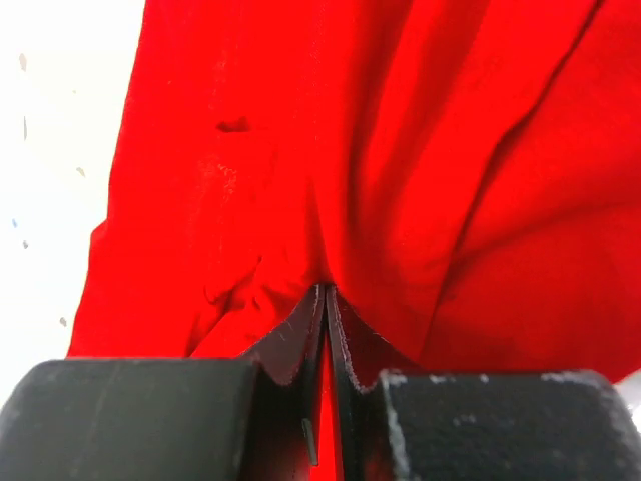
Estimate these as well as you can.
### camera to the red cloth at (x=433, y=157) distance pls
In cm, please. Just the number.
12.4

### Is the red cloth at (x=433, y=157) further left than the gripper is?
No

